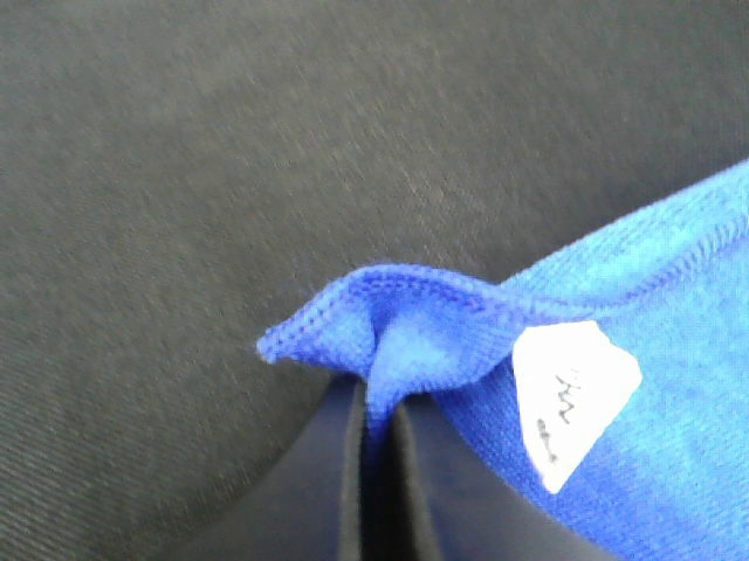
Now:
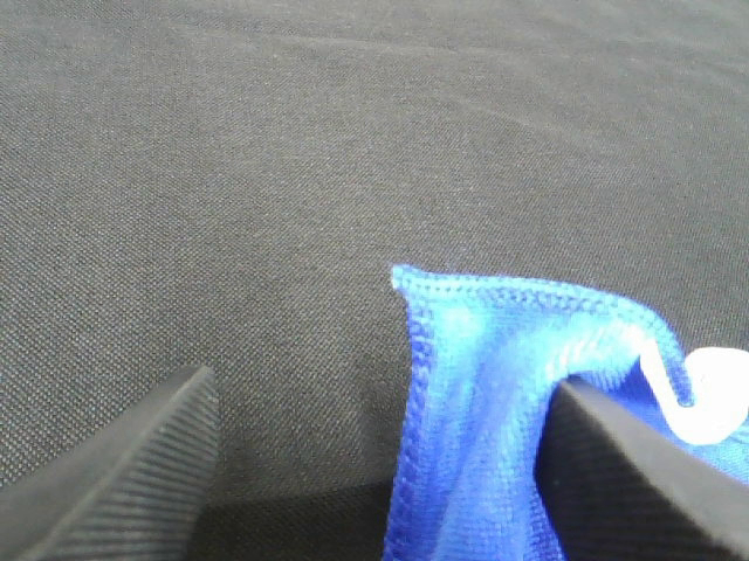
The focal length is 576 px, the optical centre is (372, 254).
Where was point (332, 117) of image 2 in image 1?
[248, 28]
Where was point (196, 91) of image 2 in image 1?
[93, 60]
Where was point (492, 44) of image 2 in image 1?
out of view
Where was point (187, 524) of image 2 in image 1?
on the gripper
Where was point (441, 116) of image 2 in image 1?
out of view
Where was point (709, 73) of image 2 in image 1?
out of view
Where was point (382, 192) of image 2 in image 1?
[323, 84]
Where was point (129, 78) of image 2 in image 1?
[21, 74]
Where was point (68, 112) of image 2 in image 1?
out of view
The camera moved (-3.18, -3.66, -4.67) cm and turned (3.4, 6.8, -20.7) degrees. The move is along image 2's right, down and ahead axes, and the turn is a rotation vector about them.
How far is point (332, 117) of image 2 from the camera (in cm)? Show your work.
In image 1: (248, 28)
Lens distortion: small
With the camera's turn undone = (248, 28) rotated by (-3.4, -6.8, 20.7) degrees = (263, 20)
Disparity in y = 20 - 117 = -97 px
Pixels from centre = 20 - 254 = -234 px
Depth = (focal length * move down - pixels from centre * move ahead) / disparity = (576 * (-3.66) - (-234) * (-4.67)) / (-97) = (-2108.16 - 1092.78) / (-97) = -3200.94 / (-97) = 33.0 cm
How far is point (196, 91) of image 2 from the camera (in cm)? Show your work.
In image 1: (93, 60)
Lens distortion: small
With the camera's turn undone = (93, 60) rotated by (-3.4, -6.8, 20.7) degrees = (99, -14)
Disparity in y = -14 - 91 = -105 px
Pixels from centre = -14 - 254 = -268 px
Depth = (focal length * move down - pixels from centre * move ahead) / disparity = (576 * (-3.66) - (-268) * (-4.67)) / (-105) = (-2108.16 - 1251.56) / (-105) = -3359.72 / (-105) = 32.0 cm
